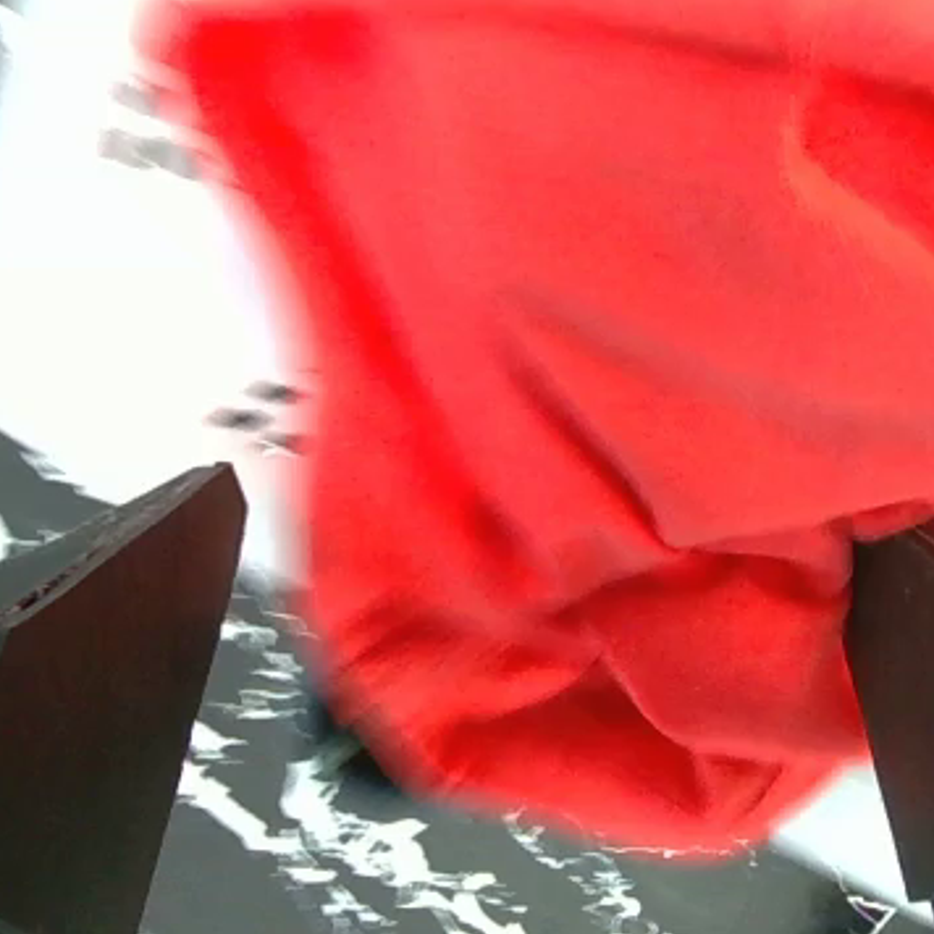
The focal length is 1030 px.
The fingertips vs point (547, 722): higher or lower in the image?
higher
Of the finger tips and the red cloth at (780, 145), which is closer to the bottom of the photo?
the finger tips
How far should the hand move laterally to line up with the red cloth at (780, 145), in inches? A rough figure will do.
1 in right
